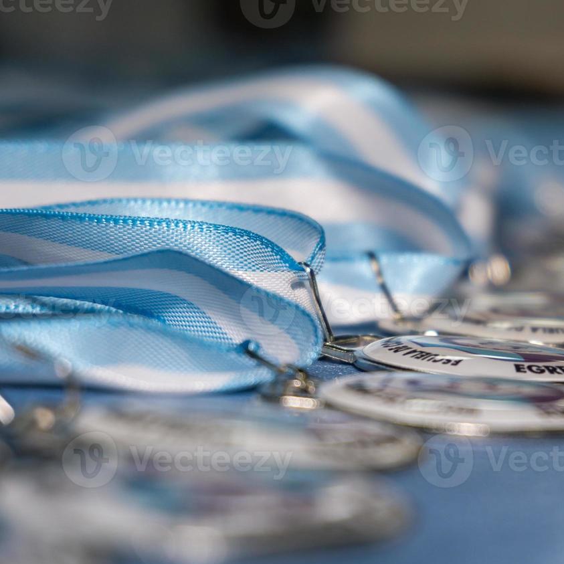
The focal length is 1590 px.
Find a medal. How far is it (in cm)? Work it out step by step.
Location: (252, 433)
Endpoints: (73, 421), (419, 447)
Size in pixels = √((419 − 73)² + (447 − 421)²) = 347 px
Real size ≈ 5.0 cm
Depth = focal length × real size ÷ size in pixels = 1590 × 5.0 ÷ 347 = 22.9 cm
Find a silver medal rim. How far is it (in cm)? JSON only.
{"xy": [484, 426], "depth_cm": 24.6}
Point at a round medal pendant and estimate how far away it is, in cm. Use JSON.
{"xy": [473, 405], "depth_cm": 25.3}
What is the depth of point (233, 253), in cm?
30.4
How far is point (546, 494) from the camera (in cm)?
22.9
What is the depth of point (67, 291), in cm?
29.9
